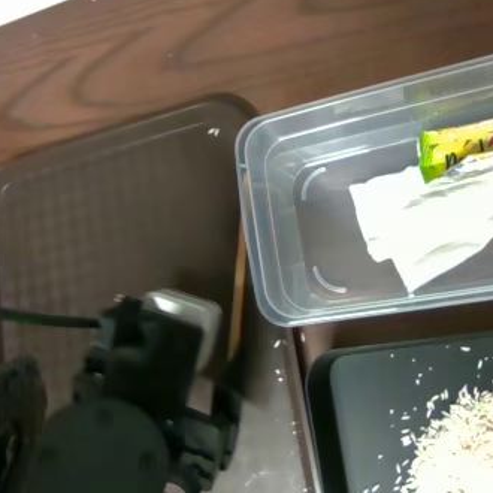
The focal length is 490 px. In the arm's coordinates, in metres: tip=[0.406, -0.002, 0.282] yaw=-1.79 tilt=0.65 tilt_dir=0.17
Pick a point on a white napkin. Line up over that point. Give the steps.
White napkin: pixel (432, 223)
Where the gripper would land: (384, 327)
Error right in the picture ≈ 0.038 m
Error up in the picture ≈ 0.075 m
Picture right, in the arm's axes = (cos(yaw), sin(yaw)) = (cos(-1.79), sin(-1.79)) = (-0.217, -0.976)
Picture up, in the arm's axes = (-sin(yaw), cos(yaw)) = (0.976, -0.217)
Move = error right × picture right + error up × picture up = 0.038 × (-0.217, -0.976) + 0.075 × (0.976, -0.217) = (0.065, -0.053) m
New position = tip + move = (0.406, -0.002) + (0.065, -0.053) = (0.471, -0.055) m
Distance to move = √(0.065² + (-0.053)²) = 0.084 m
Lined up already (within 0.02 m)? 0.084 ≥ 0.02, so no
